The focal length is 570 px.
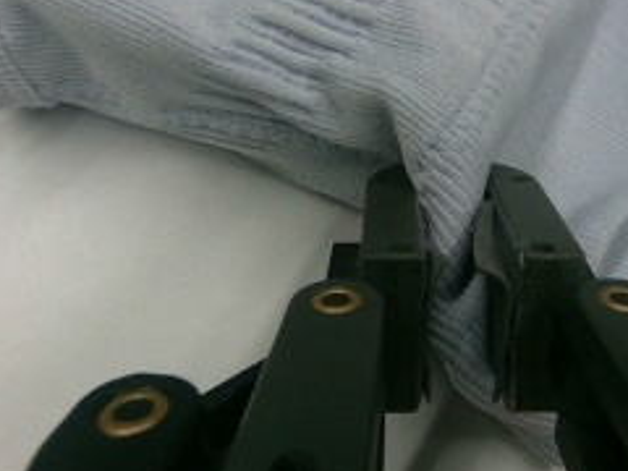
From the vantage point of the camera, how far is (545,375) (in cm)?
7.5

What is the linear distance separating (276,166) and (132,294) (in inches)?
1.41

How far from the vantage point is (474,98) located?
92 millimetres

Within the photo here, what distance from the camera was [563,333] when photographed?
0.07m

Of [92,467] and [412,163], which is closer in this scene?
[92,467]

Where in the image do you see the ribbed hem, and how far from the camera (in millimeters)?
(448, 158), 91 millimeters

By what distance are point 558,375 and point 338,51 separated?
0.203 ft

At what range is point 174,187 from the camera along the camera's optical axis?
0.12 metres

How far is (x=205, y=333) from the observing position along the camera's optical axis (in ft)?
0.35

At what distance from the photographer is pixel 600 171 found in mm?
106

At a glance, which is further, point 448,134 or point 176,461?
point 448,134

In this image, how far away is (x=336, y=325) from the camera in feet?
0.22

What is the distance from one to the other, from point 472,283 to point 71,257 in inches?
2.98

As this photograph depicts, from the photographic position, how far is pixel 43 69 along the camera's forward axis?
11.0cm

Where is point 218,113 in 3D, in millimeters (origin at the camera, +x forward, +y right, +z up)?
(108, -17, 22)

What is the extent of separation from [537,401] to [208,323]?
0.198 feet

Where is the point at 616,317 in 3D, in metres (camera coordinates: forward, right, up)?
(0.063, 0.036, -0.010)

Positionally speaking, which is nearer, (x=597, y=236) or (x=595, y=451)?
(x=595, y=451)
